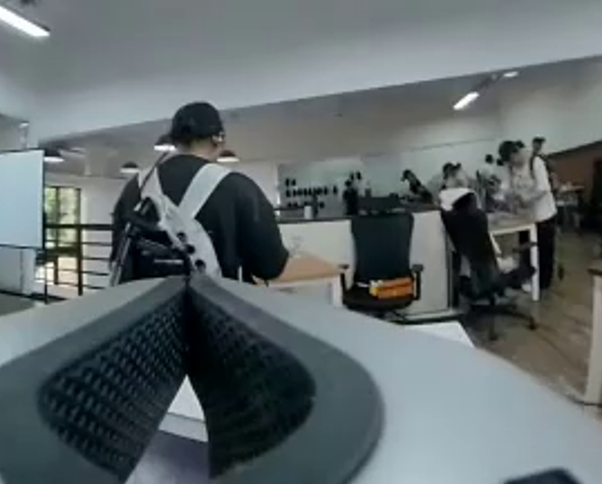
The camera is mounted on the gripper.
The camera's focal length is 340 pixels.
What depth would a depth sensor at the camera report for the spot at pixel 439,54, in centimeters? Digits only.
309
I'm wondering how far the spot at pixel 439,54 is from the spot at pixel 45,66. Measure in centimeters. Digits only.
489
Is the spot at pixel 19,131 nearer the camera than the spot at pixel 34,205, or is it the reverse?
spot at pixel 34,205
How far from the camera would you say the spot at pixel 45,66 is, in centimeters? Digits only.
325
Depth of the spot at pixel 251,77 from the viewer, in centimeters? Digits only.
322
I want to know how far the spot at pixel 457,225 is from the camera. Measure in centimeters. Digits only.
276
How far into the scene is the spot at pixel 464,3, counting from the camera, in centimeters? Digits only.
297
